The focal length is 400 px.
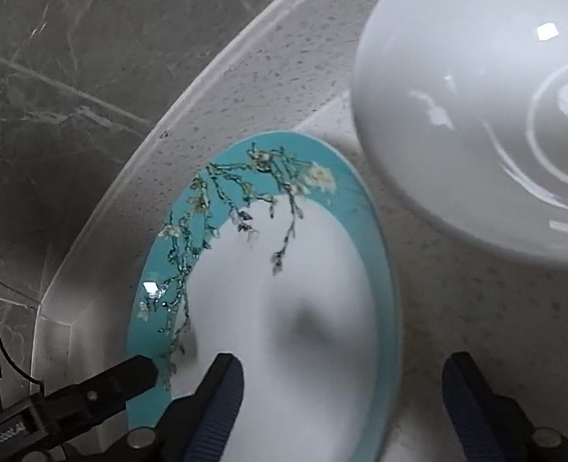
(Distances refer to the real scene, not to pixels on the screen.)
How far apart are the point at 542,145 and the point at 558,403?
0.305ft

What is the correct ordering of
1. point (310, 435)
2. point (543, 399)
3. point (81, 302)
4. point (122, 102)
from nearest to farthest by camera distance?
point (543, 399), point (310, 435), point (122, 102), point (81, 302)

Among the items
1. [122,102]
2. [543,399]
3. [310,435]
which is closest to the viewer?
[543,399]

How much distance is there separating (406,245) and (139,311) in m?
0.20

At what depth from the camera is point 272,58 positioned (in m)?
0.22

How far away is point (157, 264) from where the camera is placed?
0.28 metres

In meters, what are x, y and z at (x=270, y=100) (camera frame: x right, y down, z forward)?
(-0.010, -0.086, 0.252)

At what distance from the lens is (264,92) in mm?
246

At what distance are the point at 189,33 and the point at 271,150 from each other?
9.4cm

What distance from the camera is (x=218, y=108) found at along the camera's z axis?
0.845ft

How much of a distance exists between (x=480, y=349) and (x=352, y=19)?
181 mm

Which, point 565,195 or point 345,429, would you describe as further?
point 345,429

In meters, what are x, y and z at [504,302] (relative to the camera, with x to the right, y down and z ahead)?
(0.076, 0.024, 0.122)

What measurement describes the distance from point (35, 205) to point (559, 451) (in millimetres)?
428

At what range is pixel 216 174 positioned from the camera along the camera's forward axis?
245 mm

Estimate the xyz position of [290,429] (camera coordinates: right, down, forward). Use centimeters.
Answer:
(0.1, 9.3, 17.1)

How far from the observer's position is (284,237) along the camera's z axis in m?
0.21

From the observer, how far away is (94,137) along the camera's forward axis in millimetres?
282

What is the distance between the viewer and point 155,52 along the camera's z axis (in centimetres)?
22.5

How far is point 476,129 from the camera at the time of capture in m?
0.14

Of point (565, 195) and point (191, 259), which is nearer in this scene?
point (565, 195)

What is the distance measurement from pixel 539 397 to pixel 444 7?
14.7cm

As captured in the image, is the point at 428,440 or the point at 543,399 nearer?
the point at 543,399
